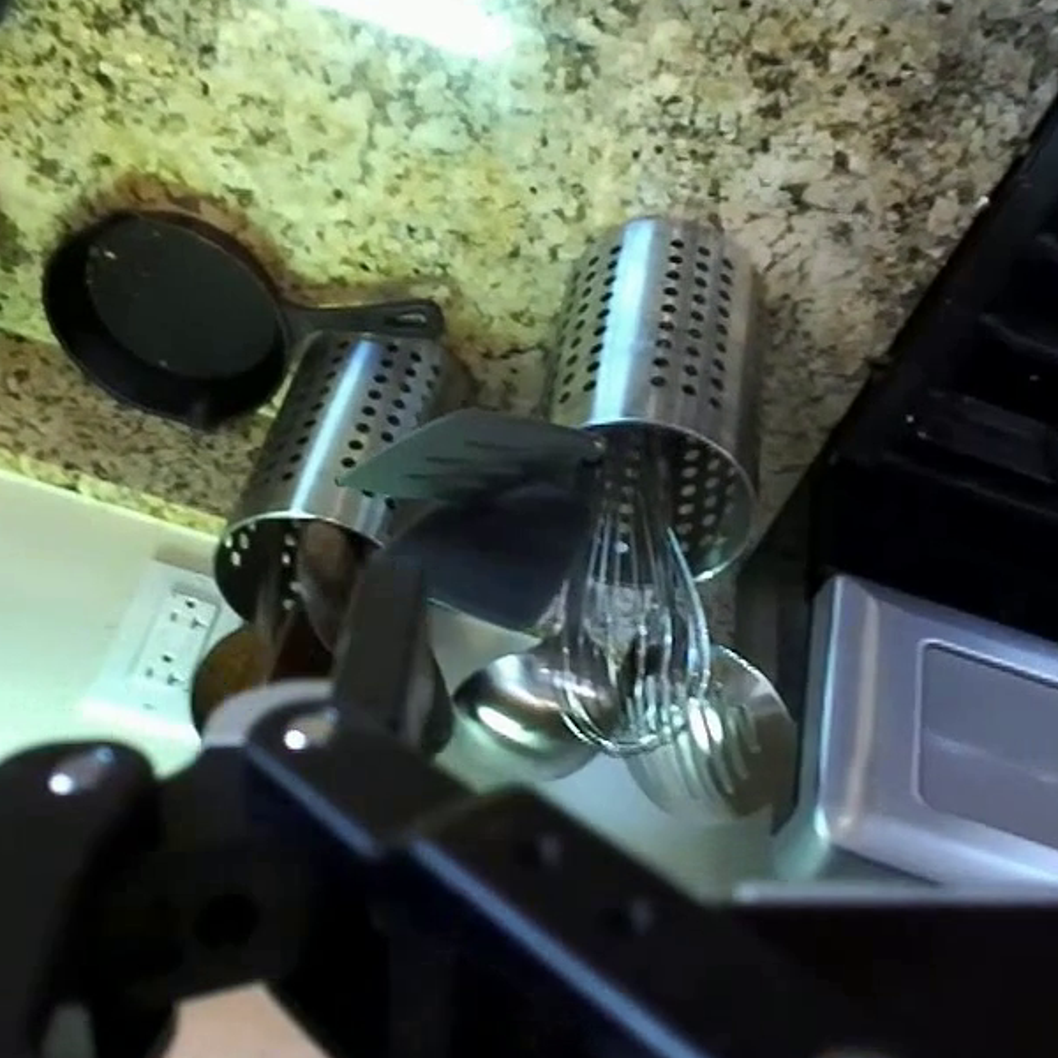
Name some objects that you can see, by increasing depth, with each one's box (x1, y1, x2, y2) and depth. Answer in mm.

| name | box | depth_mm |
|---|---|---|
| black spatula | [388, 480, 596, 633] | 572 |
| perforated metal utensil holder | [545, 217, 760, 578] | 660 |
| metal ladle | [451, 640, 598, 779] | 668 |
| metal whisk | [559, 427, 712, 755] | 679 |
| perforated metal utensil holder | [213, 333, 467, 619] | 770 |
| white power outlet | [83, 563, 233, 735] | 785 |
| small black skillet | [42, 212, 444, 430] | 833 |

